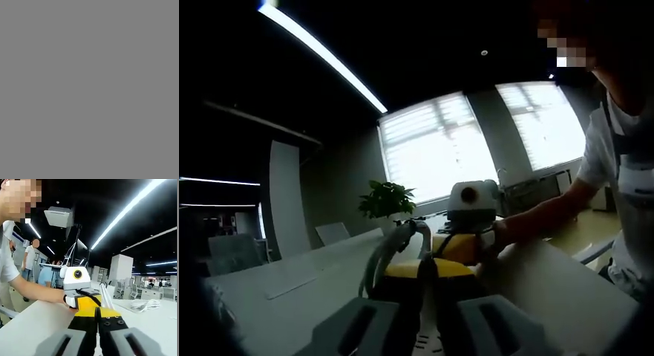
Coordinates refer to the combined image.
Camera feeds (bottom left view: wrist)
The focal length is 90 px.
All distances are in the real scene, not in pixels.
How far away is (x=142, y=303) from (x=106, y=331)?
0.45 m

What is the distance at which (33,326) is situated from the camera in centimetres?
14.3

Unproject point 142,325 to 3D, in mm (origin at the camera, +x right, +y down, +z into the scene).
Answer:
(176, 198, 209)

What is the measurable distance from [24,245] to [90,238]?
4303 mm

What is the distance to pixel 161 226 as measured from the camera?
6.247ft

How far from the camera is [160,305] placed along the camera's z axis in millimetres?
462

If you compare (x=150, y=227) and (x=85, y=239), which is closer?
(x=150, y=227)

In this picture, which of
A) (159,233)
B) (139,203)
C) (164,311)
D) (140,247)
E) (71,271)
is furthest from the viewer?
(140,247)

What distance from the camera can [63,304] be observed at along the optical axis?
35.1 cm

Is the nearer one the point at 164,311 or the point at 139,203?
the point at 164,311

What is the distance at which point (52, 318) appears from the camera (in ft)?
0.69

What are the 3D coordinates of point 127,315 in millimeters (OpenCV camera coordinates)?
(160, 205, 304)

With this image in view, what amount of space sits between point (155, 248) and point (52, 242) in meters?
6.08

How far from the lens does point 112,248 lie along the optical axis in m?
4.74

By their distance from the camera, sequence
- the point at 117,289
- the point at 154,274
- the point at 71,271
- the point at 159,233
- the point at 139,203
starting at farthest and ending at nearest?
the point at 154,274, the point at 117,289, the point at 159,233, the point at 139,203, the point at 71,271

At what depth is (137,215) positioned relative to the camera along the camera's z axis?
2.02 m

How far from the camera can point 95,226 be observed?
3.20 metres

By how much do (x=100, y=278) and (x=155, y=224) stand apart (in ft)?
15.54

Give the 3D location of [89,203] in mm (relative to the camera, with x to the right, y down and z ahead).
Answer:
(-12, -1838, 2081)

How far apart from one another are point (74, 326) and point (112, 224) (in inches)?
113.22

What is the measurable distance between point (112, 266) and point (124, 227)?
2.90 metres

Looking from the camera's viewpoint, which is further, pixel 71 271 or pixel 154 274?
pixel 154 274

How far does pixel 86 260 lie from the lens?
1.76m
